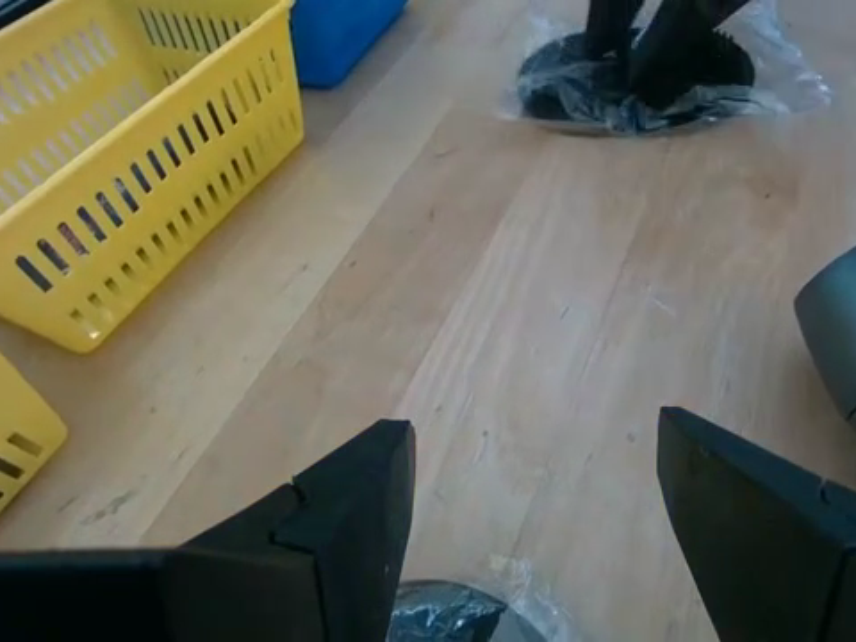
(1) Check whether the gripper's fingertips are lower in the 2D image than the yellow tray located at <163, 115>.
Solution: Yes.
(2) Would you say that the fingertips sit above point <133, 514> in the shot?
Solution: Yes.
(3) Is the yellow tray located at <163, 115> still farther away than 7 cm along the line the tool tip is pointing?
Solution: Yes.
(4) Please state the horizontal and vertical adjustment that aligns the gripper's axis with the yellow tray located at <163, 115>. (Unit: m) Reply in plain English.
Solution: Aligning the claw with the yellow tray located at <163, 115> in the gripper's frame takes 0.107 m to the left and 0.057 m up.
